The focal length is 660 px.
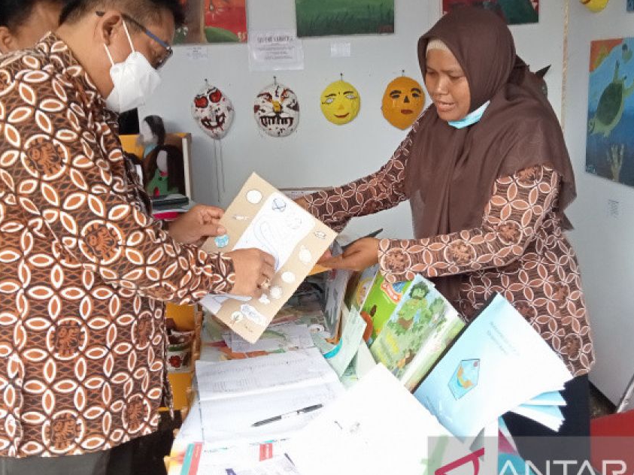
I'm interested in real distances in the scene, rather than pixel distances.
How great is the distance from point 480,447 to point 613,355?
7.38 ft

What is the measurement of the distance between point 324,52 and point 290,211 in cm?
196

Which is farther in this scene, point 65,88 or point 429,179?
point 429,179

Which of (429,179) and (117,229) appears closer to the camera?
(117,229)

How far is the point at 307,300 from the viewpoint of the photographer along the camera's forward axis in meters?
2.30

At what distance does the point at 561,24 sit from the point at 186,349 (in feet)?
8.46

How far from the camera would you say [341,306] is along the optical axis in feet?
6.33

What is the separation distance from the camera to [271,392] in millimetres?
1581

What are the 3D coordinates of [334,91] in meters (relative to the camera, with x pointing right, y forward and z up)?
(0.09, 3.41, 0.76)

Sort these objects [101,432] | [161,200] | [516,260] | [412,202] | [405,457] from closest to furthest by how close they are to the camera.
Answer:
[405,457]
[101,432]
[516,260]
[412,202]
[161,200]

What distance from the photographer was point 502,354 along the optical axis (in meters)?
1.14

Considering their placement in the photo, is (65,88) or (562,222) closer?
(65,88)

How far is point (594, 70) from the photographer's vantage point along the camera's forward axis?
3097 mm

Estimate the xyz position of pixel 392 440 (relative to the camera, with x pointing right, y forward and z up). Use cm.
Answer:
(13, 115, -35)

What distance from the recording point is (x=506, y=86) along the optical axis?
1.66 m

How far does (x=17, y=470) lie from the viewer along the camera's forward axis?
1.34 meters

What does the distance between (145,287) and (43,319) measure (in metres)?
0.20

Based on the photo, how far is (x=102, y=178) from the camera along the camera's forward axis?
118 cm

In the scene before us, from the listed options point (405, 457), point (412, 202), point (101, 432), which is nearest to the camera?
point (405, 457)

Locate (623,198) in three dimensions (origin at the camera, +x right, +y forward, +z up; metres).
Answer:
(1.33, 2.90, 0.17)

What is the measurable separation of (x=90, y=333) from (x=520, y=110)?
3.58 ft

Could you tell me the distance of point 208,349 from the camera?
6.18 feet

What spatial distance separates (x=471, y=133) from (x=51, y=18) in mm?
1176
